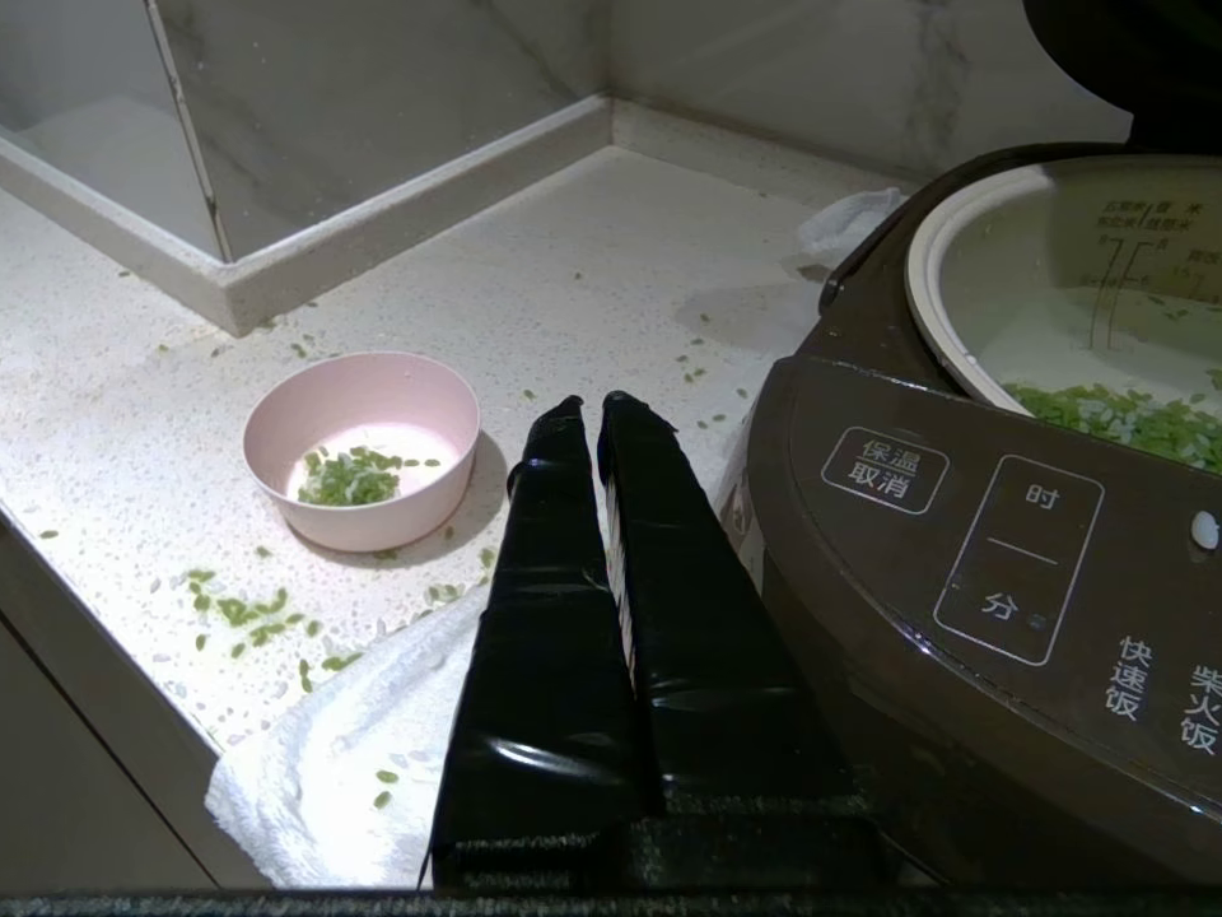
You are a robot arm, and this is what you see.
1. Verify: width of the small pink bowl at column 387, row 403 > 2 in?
yes
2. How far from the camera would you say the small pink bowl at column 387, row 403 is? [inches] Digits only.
18.1
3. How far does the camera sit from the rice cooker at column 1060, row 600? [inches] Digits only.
5.8
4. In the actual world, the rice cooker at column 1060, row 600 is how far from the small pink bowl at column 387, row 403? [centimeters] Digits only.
36.5
